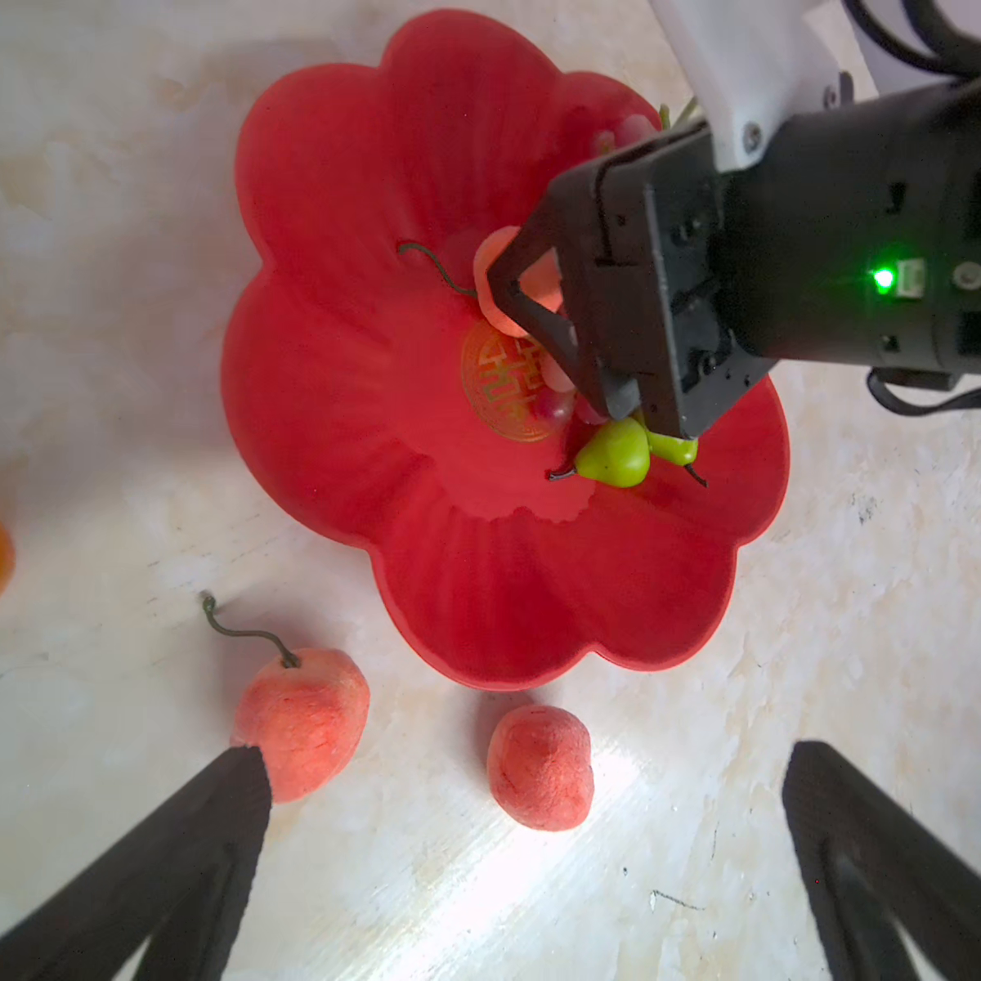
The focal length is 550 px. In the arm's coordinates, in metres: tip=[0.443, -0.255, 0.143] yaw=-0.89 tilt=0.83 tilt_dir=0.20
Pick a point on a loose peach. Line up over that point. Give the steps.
Loose peach: at (301, 729)
Spot straight below the gripper: (377, 701)
Offset right in the image ~ -0.025 m
Offset up in the image ~ -0.004 m
Image right, in the arm's axes = (cos(yaw), sin(yaw)) = (cos(-0.89), sin(-0.89)) = (0.629, -0.777)
Image up, in the arm's axes = (-sin(yaw), cos(yaw)) = (0.777, 0.629)
Move = offset right * image right + offset up * image up = -0.025 * (0.629, -0.777) + (-0.004) * (0.777, 0.629) = (-0.019, 0.017) m
New position = tip + move = (0.443, -0.255) + (-0.019, 0.017) = (0.424, -0.238) m
Distance to move = sqrt((-0.019)**2 + 0.017**2) = 0.025 m
Lined up already (within 0.02 m)? 0.025 >= 0.02, so no
